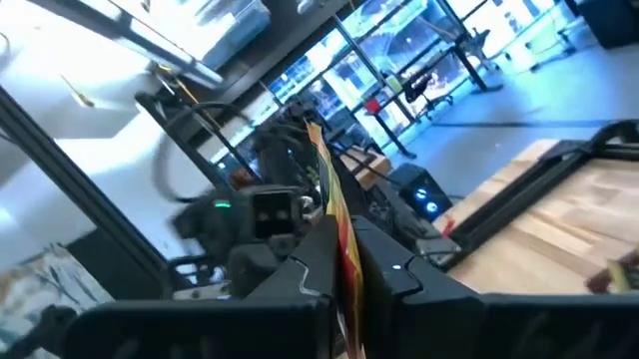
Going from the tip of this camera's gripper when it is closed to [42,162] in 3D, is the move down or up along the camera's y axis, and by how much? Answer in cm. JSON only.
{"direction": "up", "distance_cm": 4.7}

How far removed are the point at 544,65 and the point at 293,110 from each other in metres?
3.930

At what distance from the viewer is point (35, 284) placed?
2.751 metres

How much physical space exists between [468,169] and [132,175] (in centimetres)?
320.0

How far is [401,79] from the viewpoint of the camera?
147.16 inches

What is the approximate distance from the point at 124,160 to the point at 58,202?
0.674 metres

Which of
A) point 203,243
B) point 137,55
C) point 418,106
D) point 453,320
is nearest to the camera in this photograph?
point 453,320

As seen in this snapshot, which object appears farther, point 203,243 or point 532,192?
point 532,192

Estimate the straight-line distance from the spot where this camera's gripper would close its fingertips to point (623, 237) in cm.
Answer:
48.7

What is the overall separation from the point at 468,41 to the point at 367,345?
14.163ft

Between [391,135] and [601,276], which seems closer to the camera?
[601,276]

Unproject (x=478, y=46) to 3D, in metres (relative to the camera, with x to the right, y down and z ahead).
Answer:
(1.848, -1.528, 3.700)

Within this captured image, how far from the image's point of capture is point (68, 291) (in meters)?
2.800

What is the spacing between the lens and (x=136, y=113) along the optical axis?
353.2 cm

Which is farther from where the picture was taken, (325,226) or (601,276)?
(601,276)

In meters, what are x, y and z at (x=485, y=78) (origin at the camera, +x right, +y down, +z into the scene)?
(1.984, -1.195, 3.811)

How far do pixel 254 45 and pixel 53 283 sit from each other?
3.036m

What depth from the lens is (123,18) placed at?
7.994ft

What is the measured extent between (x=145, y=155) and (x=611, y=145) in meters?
3.570

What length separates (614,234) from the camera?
0.422 metres

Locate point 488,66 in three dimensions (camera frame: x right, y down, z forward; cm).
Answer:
(199.6, -132.1, 376.3)

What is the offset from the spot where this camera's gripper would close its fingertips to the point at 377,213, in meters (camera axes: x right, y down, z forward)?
(0.097, 0.043, 0.473)

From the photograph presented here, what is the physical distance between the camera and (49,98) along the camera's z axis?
2.713 m

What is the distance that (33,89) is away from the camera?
2.581m

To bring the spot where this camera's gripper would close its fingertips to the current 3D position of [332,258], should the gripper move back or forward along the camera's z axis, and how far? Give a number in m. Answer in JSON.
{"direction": "back", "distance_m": 0.034}

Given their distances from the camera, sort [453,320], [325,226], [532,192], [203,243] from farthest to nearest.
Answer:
1. [532,192]
2. [203,243]
3. [325,226]
4. [453,320]

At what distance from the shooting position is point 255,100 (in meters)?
3.763
